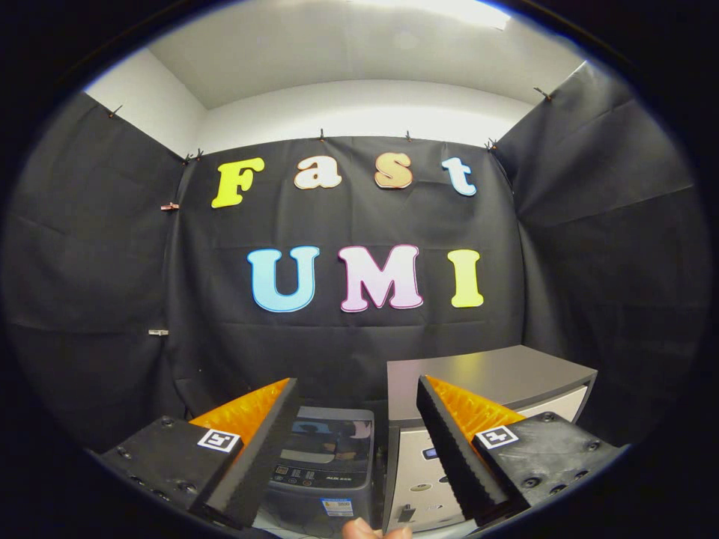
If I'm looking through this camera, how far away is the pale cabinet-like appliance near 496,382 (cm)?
around 36.1 cm

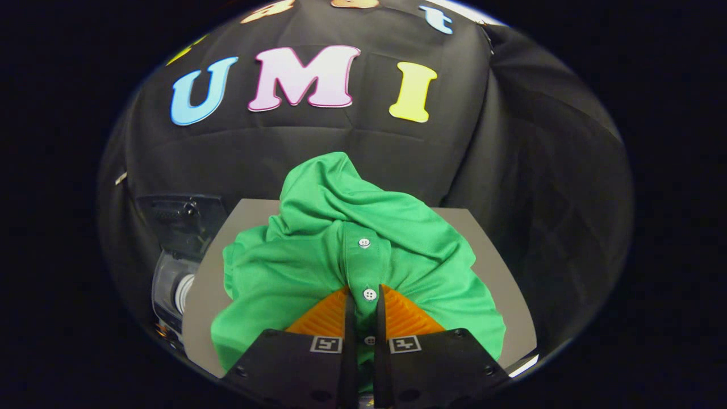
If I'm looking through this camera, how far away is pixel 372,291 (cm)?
around 12.2 cm

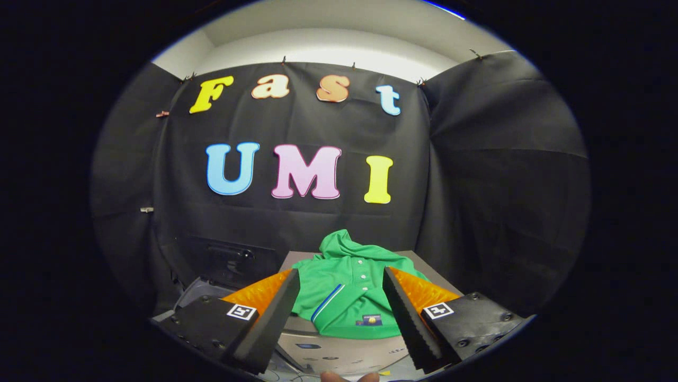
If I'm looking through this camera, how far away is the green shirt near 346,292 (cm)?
around 24.4 cm

